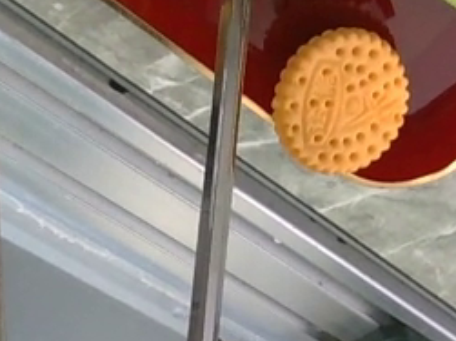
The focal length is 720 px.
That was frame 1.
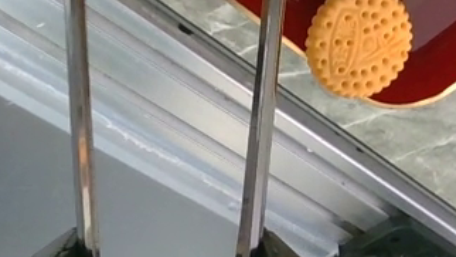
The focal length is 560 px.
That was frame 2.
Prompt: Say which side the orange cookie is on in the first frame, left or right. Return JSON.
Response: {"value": "right"}

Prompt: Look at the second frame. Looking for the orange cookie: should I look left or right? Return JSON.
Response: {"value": "right"}

